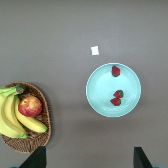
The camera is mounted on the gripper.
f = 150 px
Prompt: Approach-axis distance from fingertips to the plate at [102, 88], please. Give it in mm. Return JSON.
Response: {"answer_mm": 397}

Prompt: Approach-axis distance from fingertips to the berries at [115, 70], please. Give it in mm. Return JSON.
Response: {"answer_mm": 378}

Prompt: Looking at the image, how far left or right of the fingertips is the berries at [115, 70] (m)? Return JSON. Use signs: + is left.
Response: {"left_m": -0.066}

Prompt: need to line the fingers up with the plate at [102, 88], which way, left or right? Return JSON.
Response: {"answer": "right"}

